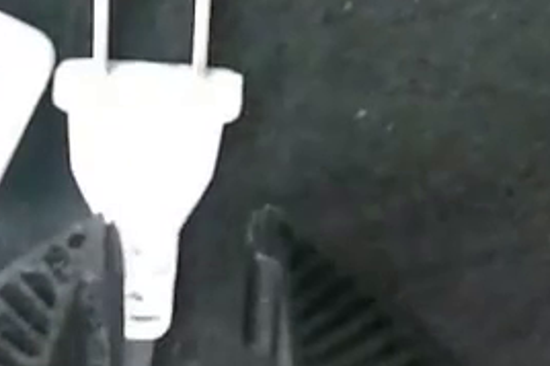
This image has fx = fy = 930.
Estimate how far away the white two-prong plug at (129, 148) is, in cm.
11.3
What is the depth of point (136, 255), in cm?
12.1
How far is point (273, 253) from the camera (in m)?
0.12
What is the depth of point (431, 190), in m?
0.13
